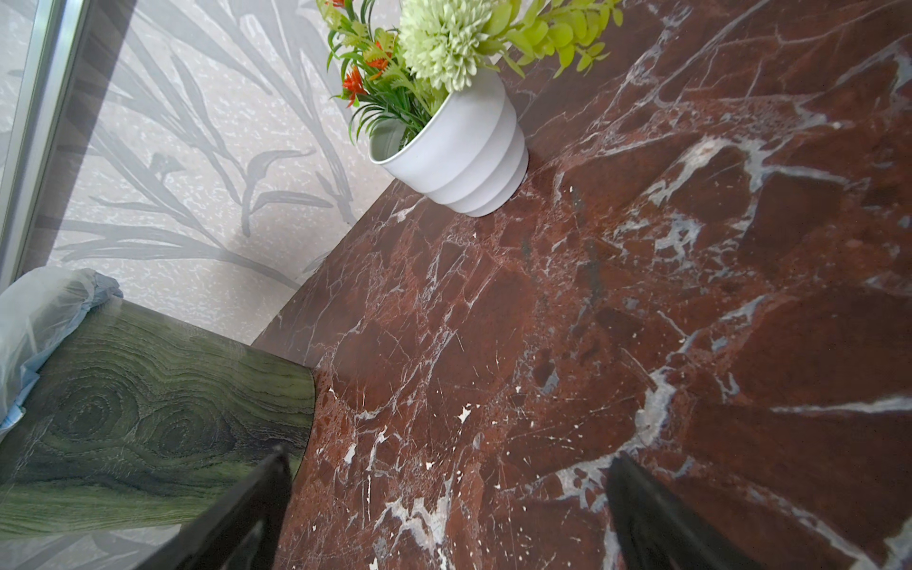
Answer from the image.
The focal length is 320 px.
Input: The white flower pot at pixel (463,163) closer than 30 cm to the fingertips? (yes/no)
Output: Yes
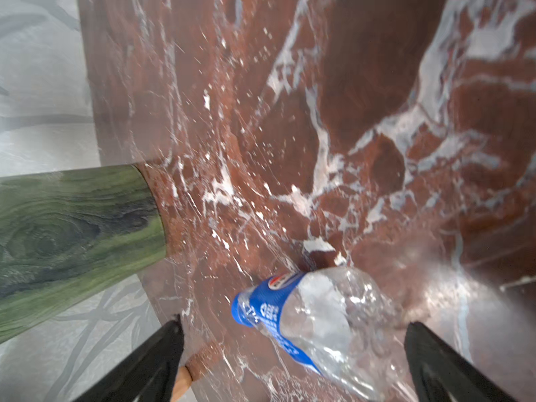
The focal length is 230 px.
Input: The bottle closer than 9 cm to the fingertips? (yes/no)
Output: Yes
